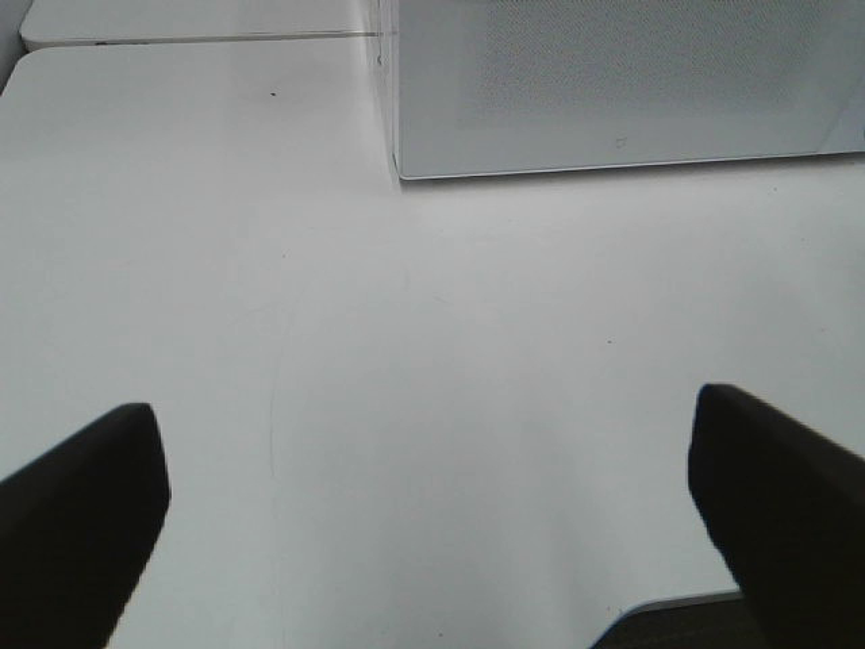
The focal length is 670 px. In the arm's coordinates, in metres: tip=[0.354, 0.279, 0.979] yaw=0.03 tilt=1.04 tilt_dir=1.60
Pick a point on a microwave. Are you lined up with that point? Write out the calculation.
Microwave: pixel (496, 87)
Going straight down, the gripper lands: below the picture
Offset right in the picture: about 0.053 m
Offset up in the picture: about 0.364 m
Picture right, in the arm's axes = (cos(yaw), sin(yaw)) = (cos(0.03), sin(0.03)) = (1.000, 0.030)
Picture up, in the arm's axes = (-sin(yaw), cos(yaw)) = (-0.030, 1.000)
Move = offset right * picture right + offset up * picture up = 0.053 * (1.000, 0.030) + 0.364 * (-0.030, 1.000) = (0.042, 0.366) m
New position = tip + move = (0.354, 0.279) + (0.042, 0.366) = (0.396, 0.645) m
Length of the move = sqrt(0.042^2 + 0.366^2) = 0.368 m
Lined up (within 0.02 m)? 0.368 >= 0.02, so no
